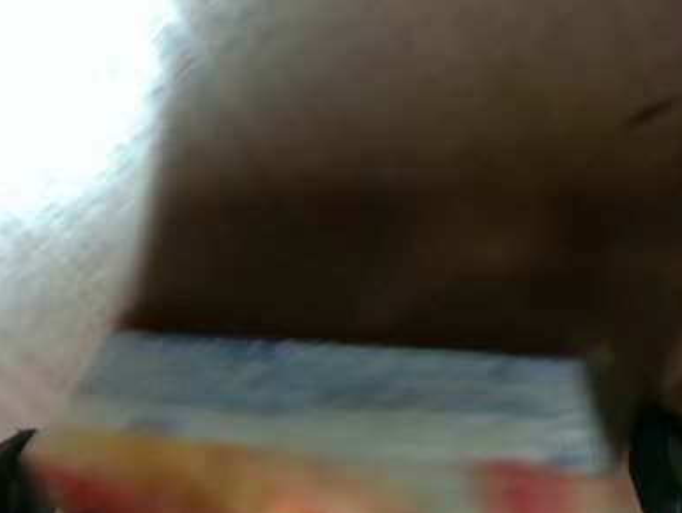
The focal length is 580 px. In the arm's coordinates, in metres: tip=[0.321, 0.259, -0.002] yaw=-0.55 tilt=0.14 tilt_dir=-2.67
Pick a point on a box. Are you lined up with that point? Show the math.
Box: pixel (333, 446)
Going straight down, the gripper lands at: (325, 468)
Offset right in the image ~ 0.001 m
Offset up in the image ~ 0.017 m
Image right, in the arm's axes = (cos(yaw), sin(yaw)) = (cos(-0.55), sin(-0.55)) = (0.853, -0.523)
Image up, in the arm's axes = (-sin(yaw), cos(yaw)) = (0.523, 0.853)
Move = offset right * image right + offset up * image up = 0.001 * (0.853, -0.523) + 0.017 * (0.523, 0.853) = (0.010, 0.014) m
New position = tip + move = (0.321, 0.259) + (0.010, 0.014) = (0.331, 0.273) m
Length of the move = sqrt(0.010**2 + 0.014**2) = 0.017 m
Lined up (within 0.02 m)? 0.017 < 0.02, so yes
